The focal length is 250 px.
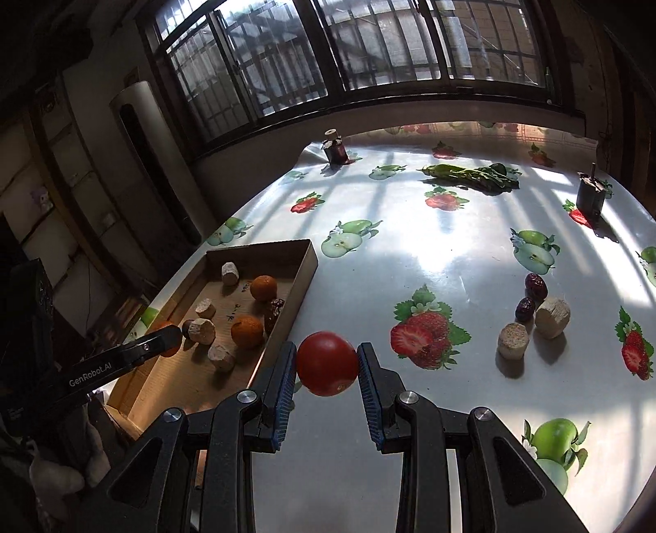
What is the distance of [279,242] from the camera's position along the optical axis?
0.33m

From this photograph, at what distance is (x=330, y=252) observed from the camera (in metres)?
0.35

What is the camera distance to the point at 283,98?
4.233ft

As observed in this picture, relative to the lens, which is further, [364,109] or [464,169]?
[364,109]

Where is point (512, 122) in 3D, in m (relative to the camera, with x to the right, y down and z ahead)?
(0.899, -0.768, 0.758)

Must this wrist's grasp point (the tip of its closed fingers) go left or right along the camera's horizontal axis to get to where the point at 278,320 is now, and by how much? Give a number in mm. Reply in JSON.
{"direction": "left", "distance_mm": 44}

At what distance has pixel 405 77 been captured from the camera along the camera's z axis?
95.9 cm

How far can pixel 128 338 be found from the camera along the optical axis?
320 millimetres

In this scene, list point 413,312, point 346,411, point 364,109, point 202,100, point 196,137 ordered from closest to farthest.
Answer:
point 346,411, point 413,312, point 364,109, point 202,100, point 196,137

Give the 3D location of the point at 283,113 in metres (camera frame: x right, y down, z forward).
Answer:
(-0.265, -1.100, 1.348)

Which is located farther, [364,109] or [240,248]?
[364,109]

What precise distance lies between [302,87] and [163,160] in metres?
1.12

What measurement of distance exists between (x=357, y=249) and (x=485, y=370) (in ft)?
0.73

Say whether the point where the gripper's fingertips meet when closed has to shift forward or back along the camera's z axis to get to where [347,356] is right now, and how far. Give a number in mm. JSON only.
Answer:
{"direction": "back", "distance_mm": 20}

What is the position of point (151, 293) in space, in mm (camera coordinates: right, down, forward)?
(-1484, 87, 1801)

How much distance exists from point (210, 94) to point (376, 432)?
218.7 centimetres

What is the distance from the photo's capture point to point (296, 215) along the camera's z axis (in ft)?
1.53

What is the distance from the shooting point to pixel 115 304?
4.678ft

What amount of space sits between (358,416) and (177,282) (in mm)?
372

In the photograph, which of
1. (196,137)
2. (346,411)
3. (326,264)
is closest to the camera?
(346,411)

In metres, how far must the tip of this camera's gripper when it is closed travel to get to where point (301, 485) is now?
0.12

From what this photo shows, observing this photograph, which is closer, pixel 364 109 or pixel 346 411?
pixel 346 411

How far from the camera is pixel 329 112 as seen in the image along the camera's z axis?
1136 mm

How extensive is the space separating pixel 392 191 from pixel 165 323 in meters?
0.44

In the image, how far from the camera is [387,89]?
40.50 inches

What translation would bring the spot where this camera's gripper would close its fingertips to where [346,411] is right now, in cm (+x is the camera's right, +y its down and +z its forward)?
(1.7, 6.8, 5.7)

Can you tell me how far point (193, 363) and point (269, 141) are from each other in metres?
1.51
